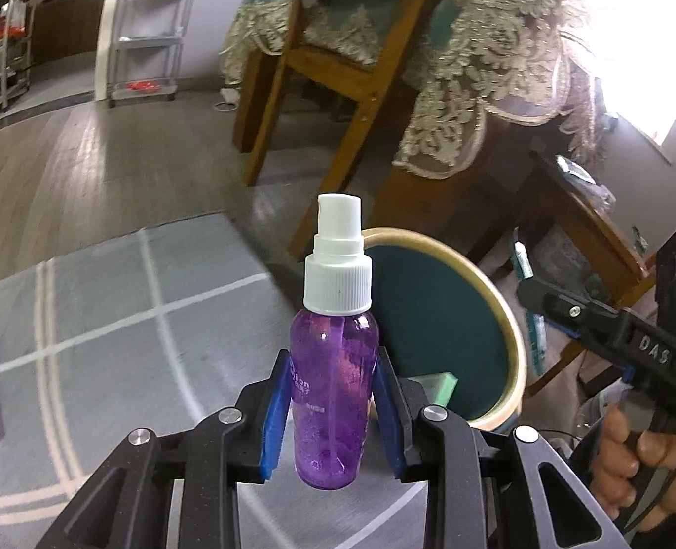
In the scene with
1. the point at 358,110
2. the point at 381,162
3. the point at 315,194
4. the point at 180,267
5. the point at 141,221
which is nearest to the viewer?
the point at 180,267

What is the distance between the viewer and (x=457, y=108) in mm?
338

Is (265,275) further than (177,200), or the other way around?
(177,200)

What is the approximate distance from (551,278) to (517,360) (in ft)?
3.554

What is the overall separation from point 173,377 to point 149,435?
165 millimetres

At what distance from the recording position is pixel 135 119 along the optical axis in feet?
2.981

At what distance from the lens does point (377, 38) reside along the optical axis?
1.396ft

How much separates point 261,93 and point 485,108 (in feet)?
2.354

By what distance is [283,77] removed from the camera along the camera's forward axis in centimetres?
60.2

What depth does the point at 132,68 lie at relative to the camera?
3.189 ft

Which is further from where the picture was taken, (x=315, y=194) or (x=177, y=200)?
(x=315, y=194)

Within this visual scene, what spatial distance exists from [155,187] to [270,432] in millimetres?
816

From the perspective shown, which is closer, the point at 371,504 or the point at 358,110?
the point at 371,504

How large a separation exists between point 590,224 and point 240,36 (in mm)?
990

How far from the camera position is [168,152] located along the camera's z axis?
2.657 ft

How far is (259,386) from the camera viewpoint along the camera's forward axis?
0.093 meters

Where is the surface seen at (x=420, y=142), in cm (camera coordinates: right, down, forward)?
(11.9, -19.1, 39.8)

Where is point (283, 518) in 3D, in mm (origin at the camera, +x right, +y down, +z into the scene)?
(-37, 168, 158)

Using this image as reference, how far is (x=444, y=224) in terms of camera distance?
19.85 inches

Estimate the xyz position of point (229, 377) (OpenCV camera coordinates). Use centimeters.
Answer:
(-8.6, 8.1, 22.0)

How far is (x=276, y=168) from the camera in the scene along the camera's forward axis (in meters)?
0.915

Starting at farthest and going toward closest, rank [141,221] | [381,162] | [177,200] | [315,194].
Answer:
[381,162], [315,194], [177,200], [141,221]

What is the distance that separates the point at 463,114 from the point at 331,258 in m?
0.357
